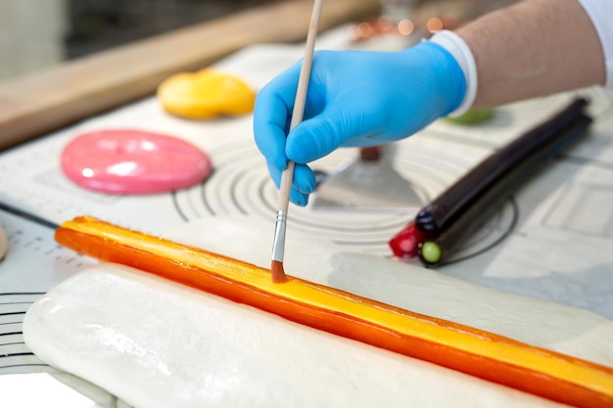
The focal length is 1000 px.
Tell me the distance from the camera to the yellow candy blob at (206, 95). It's about 91 centimeters away.
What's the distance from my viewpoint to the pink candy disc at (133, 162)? It's 78 centimeters away.
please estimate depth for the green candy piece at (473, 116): 95 centimeters, roughly.
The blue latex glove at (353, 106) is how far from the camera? I'd say 65 centimeters.
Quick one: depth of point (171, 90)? It's 93 centimeters away.
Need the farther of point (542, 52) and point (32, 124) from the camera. Point (32, 124) sits farther back.
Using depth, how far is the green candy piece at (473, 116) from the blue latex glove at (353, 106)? Roughly 33 centimeters in a straight line.
